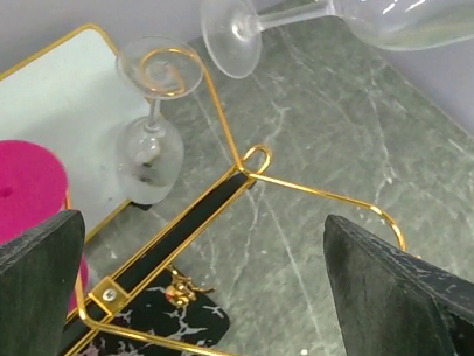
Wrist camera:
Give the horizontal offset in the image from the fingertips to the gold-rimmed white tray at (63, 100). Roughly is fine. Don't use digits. Left by seven inches.
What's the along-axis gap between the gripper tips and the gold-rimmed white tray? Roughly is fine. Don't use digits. Thirteen inches.
